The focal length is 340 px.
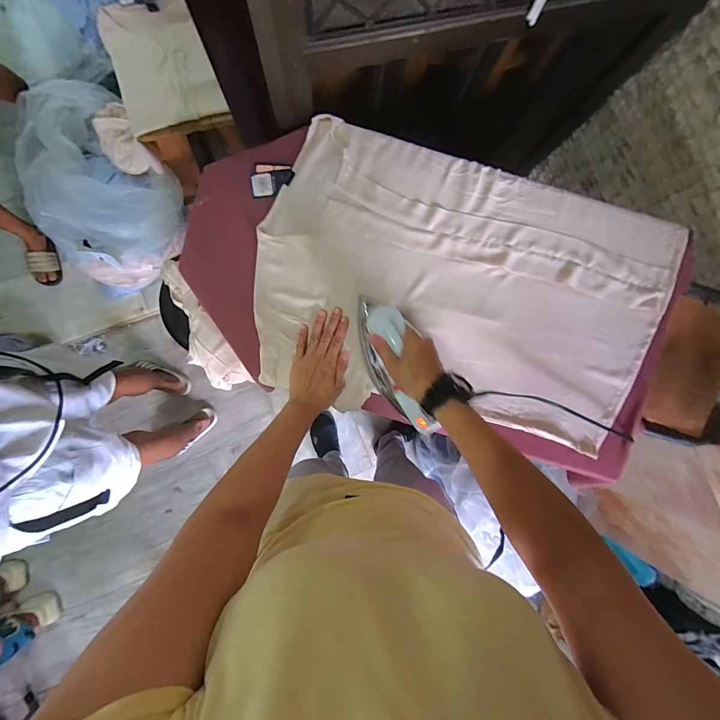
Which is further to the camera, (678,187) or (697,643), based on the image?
(697,643)

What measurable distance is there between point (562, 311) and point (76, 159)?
1.35m

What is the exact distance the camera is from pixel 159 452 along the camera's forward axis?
0.90 meters

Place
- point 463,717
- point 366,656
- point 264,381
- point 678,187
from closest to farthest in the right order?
1. point 463,717
2. point 366,656
3. point 264,381
4. point 678,187

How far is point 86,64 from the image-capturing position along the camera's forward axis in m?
1.06

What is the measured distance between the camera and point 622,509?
924mm

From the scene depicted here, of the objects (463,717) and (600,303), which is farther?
(600,303)

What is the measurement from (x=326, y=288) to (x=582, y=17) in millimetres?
594

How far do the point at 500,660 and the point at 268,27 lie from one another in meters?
0.64

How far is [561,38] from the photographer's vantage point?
584 millimetres

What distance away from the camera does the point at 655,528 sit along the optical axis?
840mm

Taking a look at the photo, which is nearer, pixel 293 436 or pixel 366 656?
pixel 366 656

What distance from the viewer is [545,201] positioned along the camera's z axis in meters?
0.59

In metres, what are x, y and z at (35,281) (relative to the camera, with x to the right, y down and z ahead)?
(-1.214, -0.293, 1.280)

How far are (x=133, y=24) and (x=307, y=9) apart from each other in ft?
2.66

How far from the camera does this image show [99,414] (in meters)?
1.31

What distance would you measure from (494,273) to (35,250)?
160.3 centimetres

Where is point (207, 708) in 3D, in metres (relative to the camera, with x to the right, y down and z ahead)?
(-0.081, 0.185, 0.182)

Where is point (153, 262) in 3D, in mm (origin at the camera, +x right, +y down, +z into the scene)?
(-694, -326, 1152)

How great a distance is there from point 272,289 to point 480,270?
1.180 feet

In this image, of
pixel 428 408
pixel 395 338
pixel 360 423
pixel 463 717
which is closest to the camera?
pixel 463 717

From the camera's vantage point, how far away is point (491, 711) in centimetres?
18.0

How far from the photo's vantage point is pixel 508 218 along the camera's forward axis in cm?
58.9
